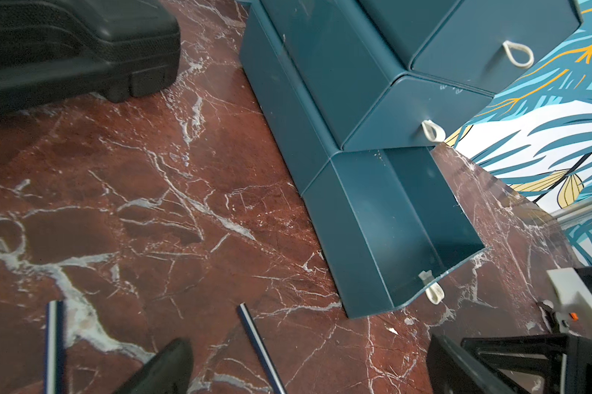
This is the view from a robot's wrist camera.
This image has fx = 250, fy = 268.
the black case near [49, 43] depth along approach from fingertips = 5.8 in.
Fingers up or down in cam image for the drawer near [444, 27] = Up.
the black case near [49, 43] left-right relation to gripper = Left.
